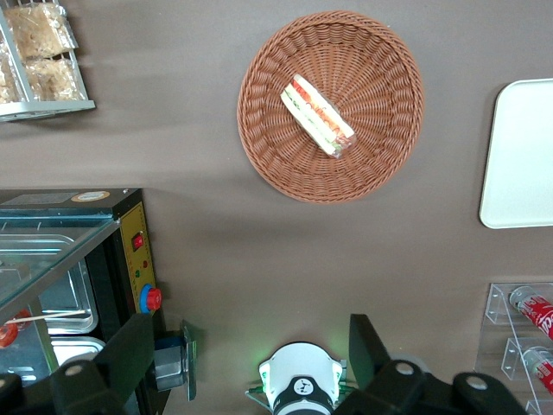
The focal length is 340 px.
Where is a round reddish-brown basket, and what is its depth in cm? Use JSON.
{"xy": [285, 173], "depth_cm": 59.0}
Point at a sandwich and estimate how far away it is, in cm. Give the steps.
Location: (319, 115)
Edges: (303, 128), (330, 104)
Size in pixels = √((330 - 303)² + (128 - 104)²) = 36 px
Real size ≈ 5.1 cm
Distance from the camera = focal length × real size / size in pixels = 340 × 5.1 / 36 = 48.2 cm
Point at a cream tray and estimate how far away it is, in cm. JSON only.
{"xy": [523, 156], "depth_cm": 59.8}
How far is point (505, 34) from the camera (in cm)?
53.6
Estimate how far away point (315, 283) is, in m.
0.698
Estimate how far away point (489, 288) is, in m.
0.693
